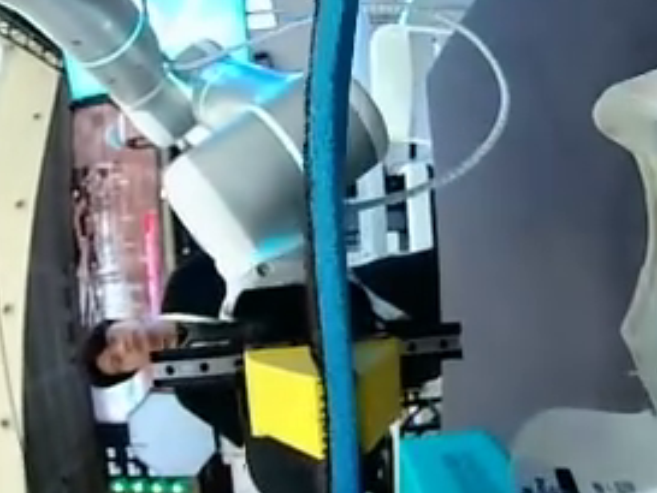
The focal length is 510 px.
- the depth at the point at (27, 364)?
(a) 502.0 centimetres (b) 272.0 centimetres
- (a)
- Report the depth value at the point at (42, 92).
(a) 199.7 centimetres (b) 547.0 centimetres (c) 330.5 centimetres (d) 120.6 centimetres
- (b)
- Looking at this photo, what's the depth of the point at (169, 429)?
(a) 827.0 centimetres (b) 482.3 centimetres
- (b)
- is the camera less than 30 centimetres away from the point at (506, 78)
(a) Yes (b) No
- (b)
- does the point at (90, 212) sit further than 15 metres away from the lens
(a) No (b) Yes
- (a)
